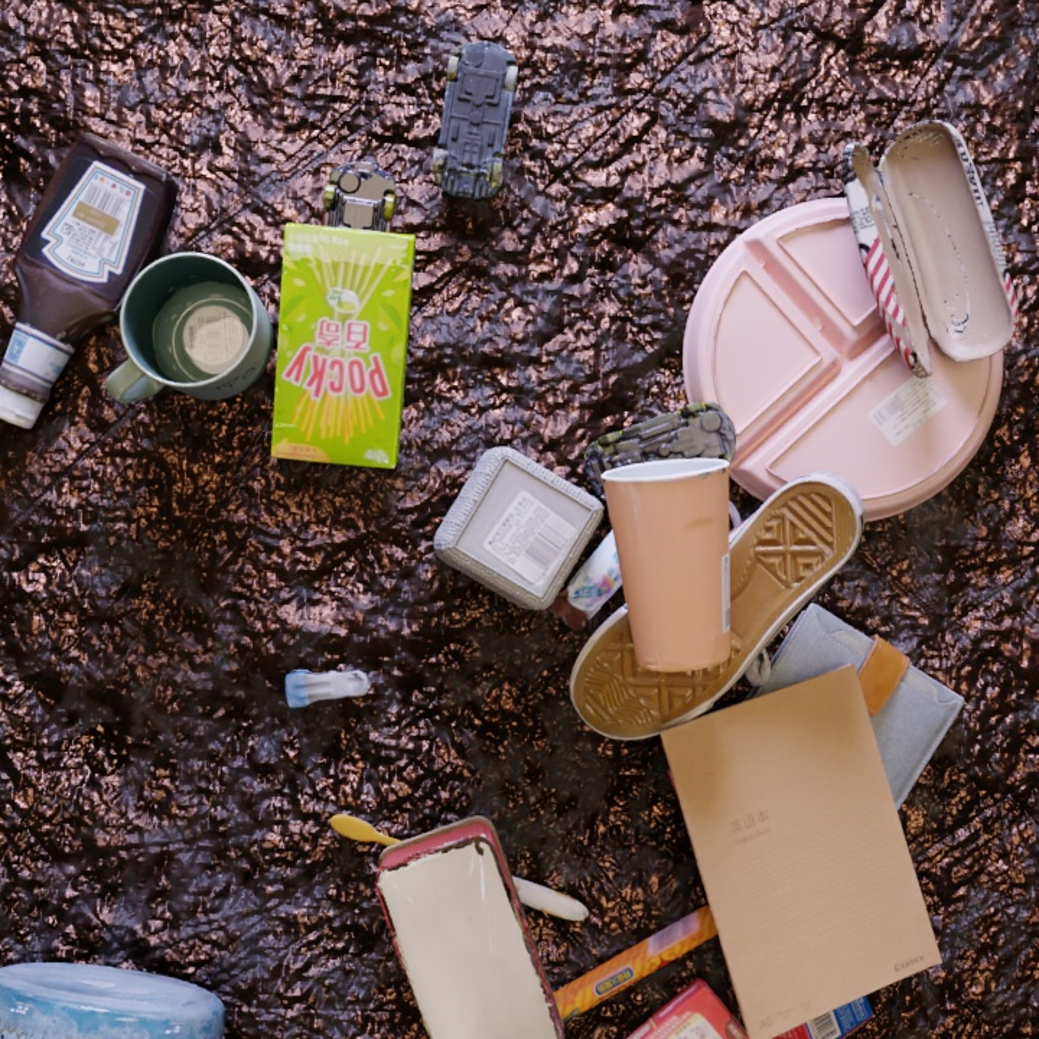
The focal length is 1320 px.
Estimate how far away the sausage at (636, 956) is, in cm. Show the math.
Endpoints: (557, 1008), (713, 917)
Physical size ≈ 12.5 cm
Size in pixels = √((713 - 557)² + (1008 - 917)²) = 181 px
Distance = focal length · physical size / size in pixels = 1320 · 12.5 / 181 = 91.2 cm
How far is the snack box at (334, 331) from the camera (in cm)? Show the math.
Endpoints: (350, 229), (333, 464)
Physical size ≈ 15.7 cm
Size in pixels = √((350 - 333)² + (464 - 229)²) = 236 px
Distance = focal length · physical size / size in pixels = 1320 · 15.7 / 236 = 87.8 cm
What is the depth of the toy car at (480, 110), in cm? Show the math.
Endpoints: (487, 41), (464, 198)
Physical size ≈ 10.9 cm
Size in pixels = √((487 - 464)² + (198 - 41)²) = 159 px
Distance = focal length · physical size / size in pixels = 1320 · 10.9 / 159 = 90.5 cm
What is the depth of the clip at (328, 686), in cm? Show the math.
Endpoints: (285, 691), (369, 676)
Physical size ≈ 5.9 cm
Size in pixels = √((369 - 285)² + (691 - 676)²) = 85 px
Distance = focal length · physical size / size in pixels = 1320 · 5.9 / 85 = 91.6 cm
